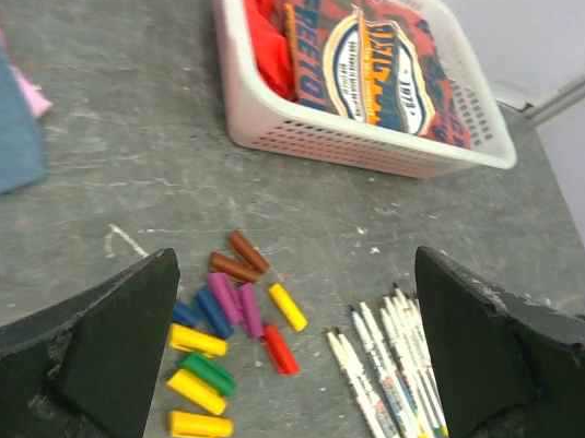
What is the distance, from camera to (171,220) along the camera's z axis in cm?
33.4

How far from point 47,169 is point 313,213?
0.743ft

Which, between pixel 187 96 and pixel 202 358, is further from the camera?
pixel 187 96

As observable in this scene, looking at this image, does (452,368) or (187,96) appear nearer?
(452,368)

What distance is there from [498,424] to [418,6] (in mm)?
565

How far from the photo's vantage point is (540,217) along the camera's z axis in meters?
0.67

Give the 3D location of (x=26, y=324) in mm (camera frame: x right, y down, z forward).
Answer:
(-53, 21, 86)

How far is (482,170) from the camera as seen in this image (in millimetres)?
635

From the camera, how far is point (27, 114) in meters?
0.28

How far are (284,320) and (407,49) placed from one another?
30.1 cm

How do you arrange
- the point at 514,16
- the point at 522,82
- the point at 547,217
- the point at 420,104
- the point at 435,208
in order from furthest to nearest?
the point at 522,82 > the point at 547,217 > the point at 514,16 > the point at 435,208 > the point at 420,104

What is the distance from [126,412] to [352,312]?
0.30m

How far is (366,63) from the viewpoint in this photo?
0.40 metres

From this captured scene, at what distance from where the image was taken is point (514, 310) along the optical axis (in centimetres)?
9.0

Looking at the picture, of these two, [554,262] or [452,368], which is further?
[554,262]

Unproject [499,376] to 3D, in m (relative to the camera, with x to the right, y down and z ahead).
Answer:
(0.042, 0.032, 0.087)

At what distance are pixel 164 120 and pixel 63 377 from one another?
12.46 inches

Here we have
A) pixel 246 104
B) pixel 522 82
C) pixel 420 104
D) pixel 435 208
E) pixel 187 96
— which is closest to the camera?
pixel 246 104

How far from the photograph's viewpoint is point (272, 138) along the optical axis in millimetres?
372

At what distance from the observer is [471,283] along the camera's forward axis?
0.349 feet

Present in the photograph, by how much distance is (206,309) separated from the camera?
311mm

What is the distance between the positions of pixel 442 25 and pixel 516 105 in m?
0.38

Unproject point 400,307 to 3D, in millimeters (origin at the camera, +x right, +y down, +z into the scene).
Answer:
(105, 86, 415)
